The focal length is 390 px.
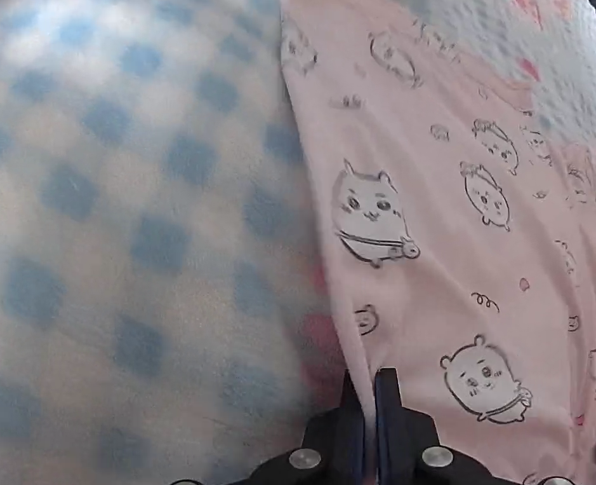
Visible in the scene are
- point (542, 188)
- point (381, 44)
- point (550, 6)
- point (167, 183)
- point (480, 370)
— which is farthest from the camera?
point (550, 6)

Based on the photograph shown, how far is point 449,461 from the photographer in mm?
65

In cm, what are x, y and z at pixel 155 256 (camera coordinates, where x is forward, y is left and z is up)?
(9.7, 3.7, -0.3)

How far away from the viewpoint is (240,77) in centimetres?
13.4

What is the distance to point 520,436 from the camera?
12.6cm

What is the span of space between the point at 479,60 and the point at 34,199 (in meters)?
0.33

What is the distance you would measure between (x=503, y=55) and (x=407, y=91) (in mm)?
256

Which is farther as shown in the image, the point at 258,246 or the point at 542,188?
the point at 542,188

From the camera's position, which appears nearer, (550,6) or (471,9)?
(471,9)

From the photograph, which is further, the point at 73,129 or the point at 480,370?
the point at 480,370

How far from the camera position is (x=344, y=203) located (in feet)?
0.42

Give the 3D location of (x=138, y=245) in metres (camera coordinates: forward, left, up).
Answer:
(0.095, 0.041, 0.000)

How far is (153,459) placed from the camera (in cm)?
7.9

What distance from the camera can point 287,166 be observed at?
128 mm

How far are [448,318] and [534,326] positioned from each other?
5.9 centimetres

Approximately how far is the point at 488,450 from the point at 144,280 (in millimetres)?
130

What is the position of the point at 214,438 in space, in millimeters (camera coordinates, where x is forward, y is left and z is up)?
(88, 23, -48)

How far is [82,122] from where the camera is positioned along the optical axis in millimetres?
98

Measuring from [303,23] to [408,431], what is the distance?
17.3 centimetres

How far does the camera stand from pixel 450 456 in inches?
2.63

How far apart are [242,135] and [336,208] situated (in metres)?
0.04

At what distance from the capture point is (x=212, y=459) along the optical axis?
86mm

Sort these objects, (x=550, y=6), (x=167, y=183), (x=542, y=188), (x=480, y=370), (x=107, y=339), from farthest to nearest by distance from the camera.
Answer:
1. (x=550, y=6)
2. (x=542, y=188)
3. (x=480, y=370)
4. (x=167, y=183)
5. (x=107, y=339)
